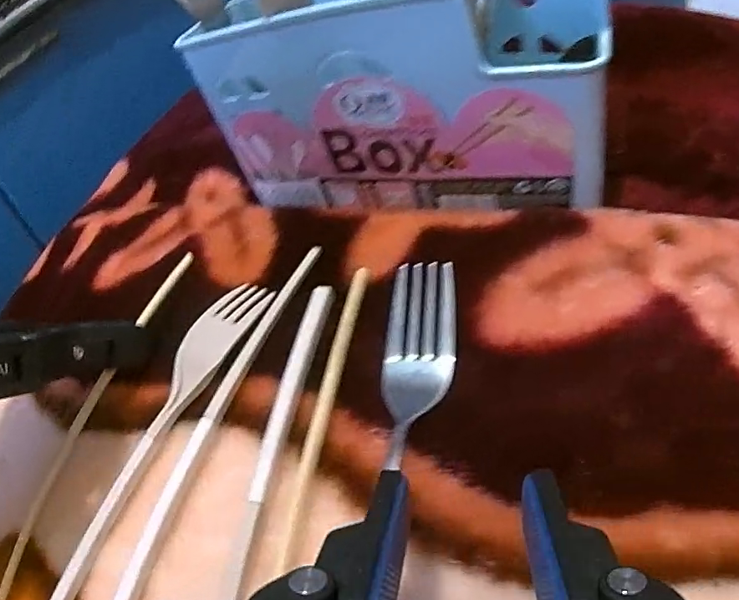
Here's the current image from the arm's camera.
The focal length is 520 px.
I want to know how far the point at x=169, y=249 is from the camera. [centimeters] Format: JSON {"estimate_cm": 28.1}
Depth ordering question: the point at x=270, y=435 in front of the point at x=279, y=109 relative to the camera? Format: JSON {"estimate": true}
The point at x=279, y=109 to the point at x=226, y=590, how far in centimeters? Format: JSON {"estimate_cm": 19.6}
